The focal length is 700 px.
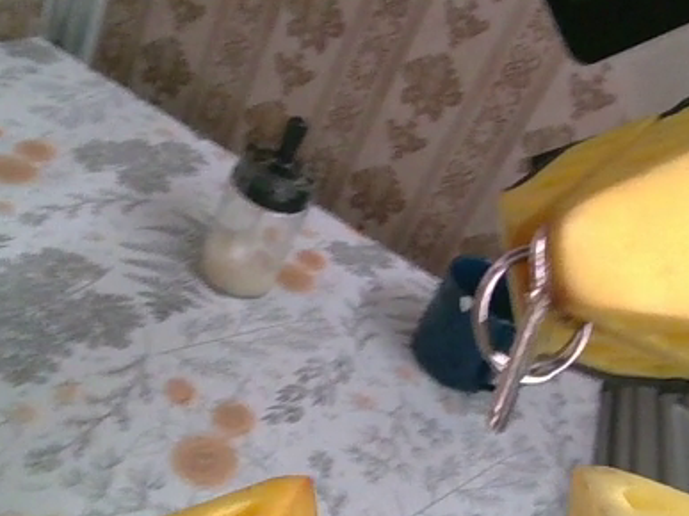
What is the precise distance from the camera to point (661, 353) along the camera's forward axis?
0.371ft

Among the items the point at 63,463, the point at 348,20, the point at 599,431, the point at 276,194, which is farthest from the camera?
the point at 348,20

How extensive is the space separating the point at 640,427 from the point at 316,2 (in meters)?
0.535

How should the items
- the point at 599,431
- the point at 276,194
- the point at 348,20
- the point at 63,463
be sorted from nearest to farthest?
the point at 63,463 → the point at 276,194 → the point at 599,431 → the point at 348,20

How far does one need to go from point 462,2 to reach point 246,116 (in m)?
0.277

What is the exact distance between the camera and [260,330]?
549mm

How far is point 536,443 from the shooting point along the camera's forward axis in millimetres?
566

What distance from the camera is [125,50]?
83.1cm

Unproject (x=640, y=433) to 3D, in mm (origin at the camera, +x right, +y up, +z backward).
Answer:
(282, -168, -633)

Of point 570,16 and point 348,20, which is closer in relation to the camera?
point 570,16

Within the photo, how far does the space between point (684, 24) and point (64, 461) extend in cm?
37.6

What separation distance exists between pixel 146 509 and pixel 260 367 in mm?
144

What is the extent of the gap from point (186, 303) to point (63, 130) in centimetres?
23.7

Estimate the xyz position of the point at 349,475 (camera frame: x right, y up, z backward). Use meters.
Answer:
(0.004, -0.145, -0.465)

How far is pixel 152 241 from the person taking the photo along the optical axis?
0.585 meters

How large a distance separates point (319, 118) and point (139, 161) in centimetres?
19.6

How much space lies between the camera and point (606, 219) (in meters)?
0.102

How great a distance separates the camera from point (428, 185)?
0.742 meters

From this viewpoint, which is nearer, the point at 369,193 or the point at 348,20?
the point at 348,20

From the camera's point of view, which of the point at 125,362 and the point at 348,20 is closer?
the point at 125,362

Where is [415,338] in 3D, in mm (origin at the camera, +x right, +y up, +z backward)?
(63, -70, -600)

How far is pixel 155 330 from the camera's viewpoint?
0.507 meters

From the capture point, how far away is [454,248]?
0.757m
